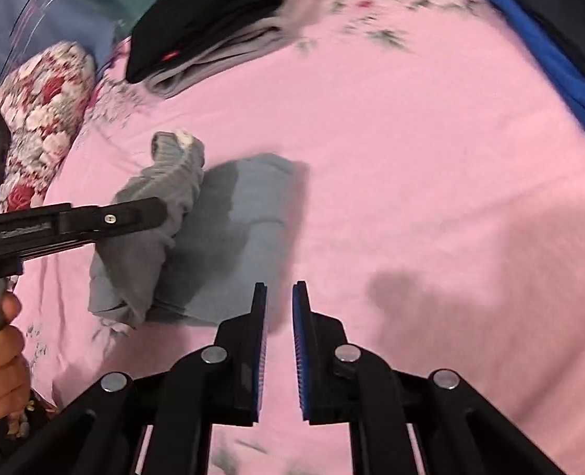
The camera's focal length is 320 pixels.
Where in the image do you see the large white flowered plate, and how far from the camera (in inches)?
I don't see any large white flowered plate in this image.
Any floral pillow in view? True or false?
true
